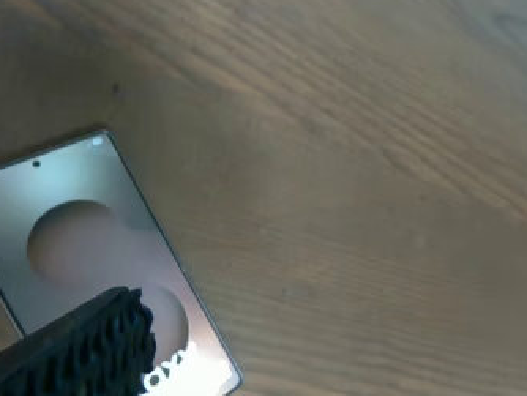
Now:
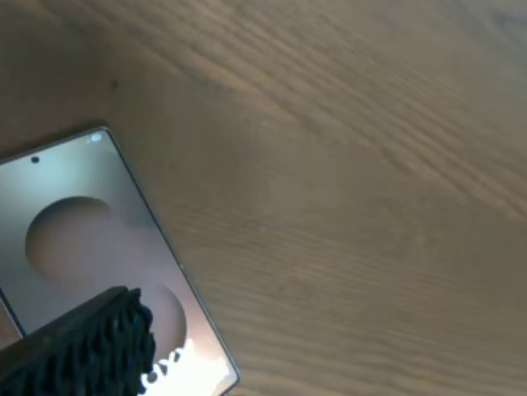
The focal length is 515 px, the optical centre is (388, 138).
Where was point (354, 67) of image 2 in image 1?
[354, 68]
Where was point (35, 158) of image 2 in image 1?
[36, 162]
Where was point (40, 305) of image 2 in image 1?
[41, 307]
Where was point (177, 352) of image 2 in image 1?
[179, 355]
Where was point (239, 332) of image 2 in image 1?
[240, 334]
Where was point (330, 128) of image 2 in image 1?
[331, 130]
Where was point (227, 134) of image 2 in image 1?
[228, 137]
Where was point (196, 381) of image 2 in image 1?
[198, 383]
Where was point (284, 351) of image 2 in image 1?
[286, 352]
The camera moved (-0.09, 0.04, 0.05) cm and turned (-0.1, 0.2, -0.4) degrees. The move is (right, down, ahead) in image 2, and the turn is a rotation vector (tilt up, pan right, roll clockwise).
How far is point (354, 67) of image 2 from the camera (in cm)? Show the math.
Same point in image 1: (354, 68)
Lens distortion: small
Without the rotation = (354, 68) rotated by (0.1, -0.2, 0.4) degrees = (353, 67)
Parallax in x = 353 - 354 = -1 px, too small to triangulate
Estimated depth ≈ 43.8 cm
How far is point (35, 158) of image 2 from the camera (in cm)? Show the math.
Same point in image 1: (36, 162)
Lens distortion: small
Without the rotation = (36, 162) rotated by (0.1, -0.2, 0.4) degrees = (33, 159)
Parallax in x = 33 - 35 = -2 px, too small to triangulate
Estimated depth ≈ 25.5 cm
